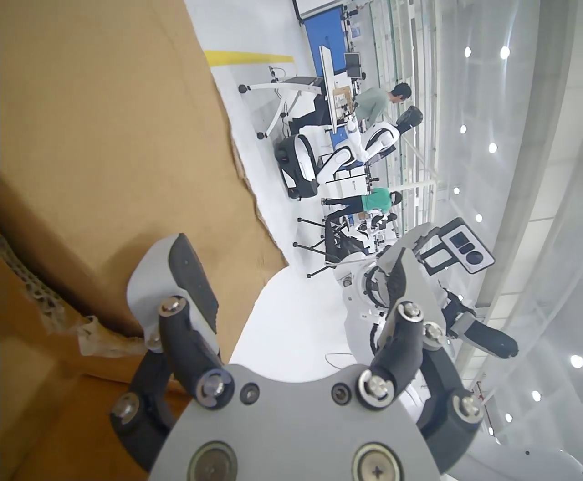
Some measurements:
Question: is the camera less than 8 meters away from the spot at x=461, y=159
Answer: yes

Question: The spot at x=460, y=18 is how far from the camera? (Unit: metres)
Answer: 4.54 meters

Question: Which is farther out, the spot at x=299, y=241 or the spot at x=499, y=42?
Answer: the spot at x=499, y=42

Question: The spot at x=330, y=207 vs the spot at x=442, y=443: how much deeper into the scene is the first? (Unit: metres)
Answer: 4.70 meters

